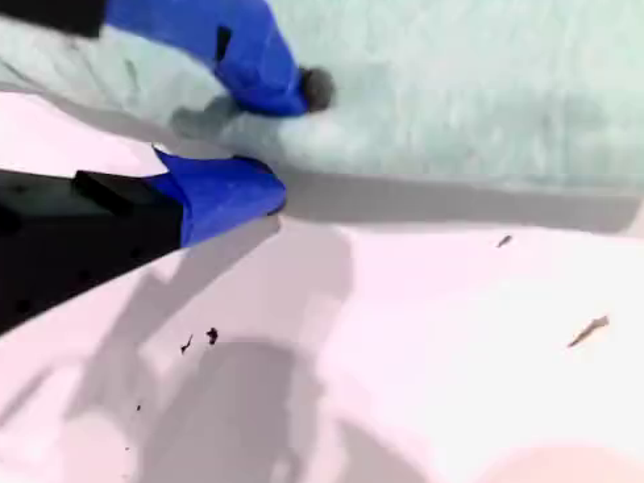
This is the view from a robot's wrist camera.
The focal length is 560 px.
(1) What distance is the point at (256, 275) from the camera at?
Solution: Approximately 12.7 cm.
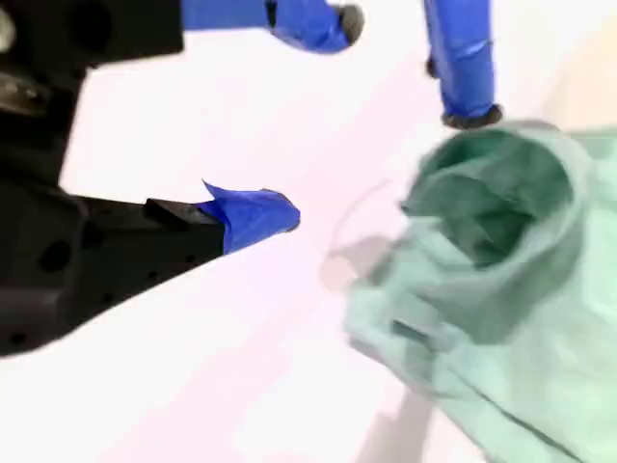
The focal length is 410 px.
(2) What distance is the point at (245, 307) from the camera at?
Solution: Approximately 23.9 cm.
